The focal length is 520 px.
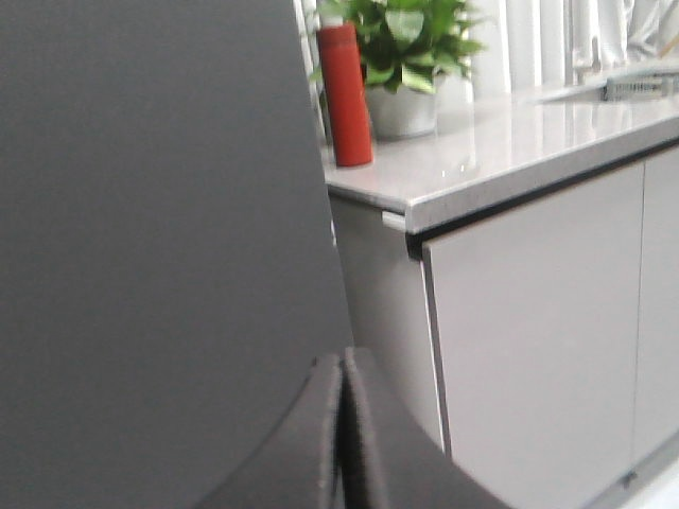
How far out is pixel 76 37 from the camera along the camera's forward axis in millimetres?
357

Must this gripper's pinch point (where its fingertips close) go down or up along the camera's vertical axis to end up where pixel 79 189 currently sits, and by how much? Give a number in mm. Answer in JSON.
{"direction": "up", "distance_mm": 71}

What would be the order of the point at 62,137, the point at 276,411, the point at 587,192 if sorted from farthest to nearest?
1. the point at 587,192
2. the point at 276,411
3. the point at 62,137

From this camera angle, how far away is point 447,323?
2.599ft

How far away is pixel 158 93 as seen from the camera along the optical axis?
0.399 metres

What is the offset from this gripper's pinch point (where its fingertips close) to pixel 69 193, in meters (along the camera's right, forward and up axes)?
(-0.198, 0.259, 0.068)

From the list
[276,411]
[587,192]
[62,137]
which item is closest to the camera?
[62,137]

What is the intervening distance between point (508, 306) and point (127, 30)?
2.274 ft

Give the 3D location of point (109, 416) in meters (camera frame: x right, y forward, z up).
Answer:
(-0.197, 0.442, -0.146)

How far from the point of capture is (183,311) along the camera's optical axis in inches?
18.08

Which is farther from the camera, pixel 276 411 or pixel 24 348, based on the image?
pixel 276 411

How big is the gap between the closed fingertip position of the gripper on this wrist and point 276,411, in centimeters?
44.7

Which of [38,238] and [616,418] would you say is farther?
[616,418]

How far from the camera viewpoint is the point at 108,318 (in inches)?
16.42

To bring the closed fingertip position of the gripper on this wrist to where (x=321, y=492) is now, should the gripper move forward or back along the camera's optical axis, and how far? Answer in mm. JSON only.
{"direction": "back", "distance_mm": 52}

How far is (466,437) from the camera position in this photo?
2.847 feet

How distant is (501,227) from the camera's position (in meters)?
0.811

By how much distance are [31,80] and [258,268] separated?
237 mm

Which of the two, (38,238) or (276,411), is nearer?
(38,238)

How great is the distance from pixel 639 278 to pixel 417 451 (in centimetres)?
114.4

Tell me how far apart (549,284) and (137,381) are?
2.296 ft

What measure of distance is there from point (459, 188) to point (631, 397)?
753mm

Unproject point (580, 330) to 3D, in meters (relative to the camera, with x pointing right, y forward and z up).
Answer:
(0.446, 0.984, -0.163)

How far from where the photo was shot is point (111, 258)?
407mm

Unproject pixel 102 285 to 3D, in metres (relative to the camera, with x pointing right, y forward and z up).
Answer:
(-0.188, 0.407, -0.033)

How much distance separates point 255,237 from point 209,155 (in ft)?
0.292

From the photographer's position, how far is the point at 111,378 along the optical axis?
43.3 centimetres
